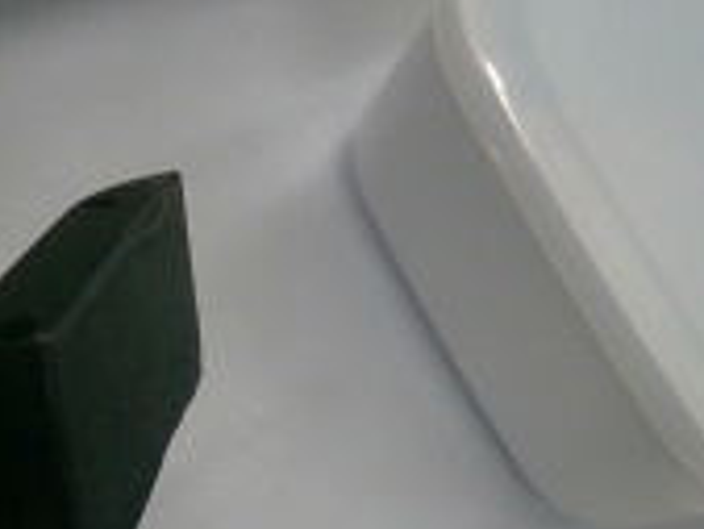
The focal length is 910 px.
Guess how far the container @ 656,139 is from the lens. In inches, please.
6.6
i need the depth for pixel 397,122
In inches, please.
7.4
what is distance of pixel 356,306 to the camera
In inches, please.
8.0
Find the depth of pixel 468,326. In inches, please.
7.7
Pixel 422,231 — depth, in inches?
7.6
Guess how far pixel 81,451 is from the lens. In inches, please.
3.1
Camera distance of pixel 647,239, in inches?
6.2
